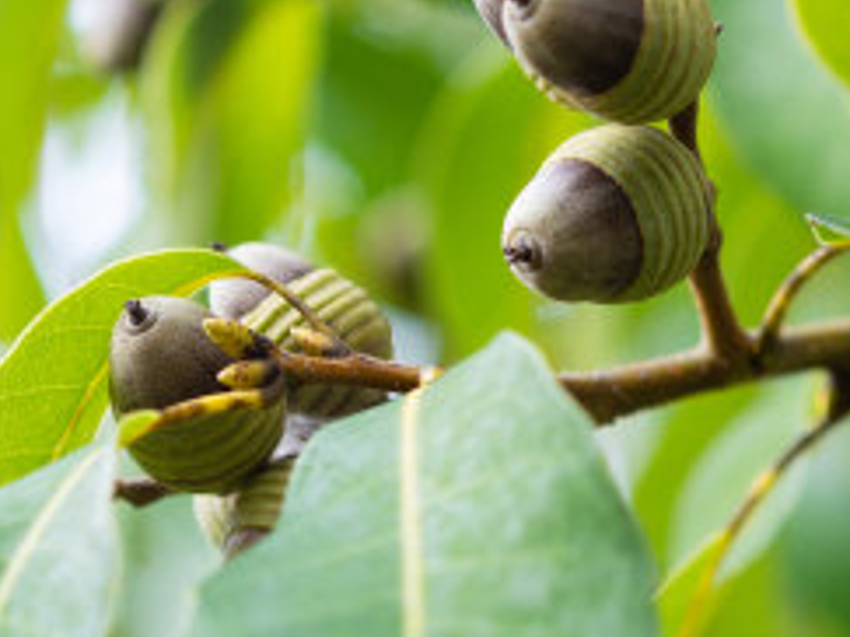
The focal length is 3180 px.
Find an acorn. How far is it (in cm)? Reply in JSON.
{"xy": [613, 33], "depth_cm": 22.3}
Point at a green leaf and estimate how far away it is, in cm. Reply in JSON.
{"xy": [22, 78], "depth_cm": 33.5}
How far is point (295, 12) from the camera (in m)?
0.350
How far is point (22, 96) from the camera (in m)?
0.336
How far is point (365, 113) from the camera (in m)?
0.399
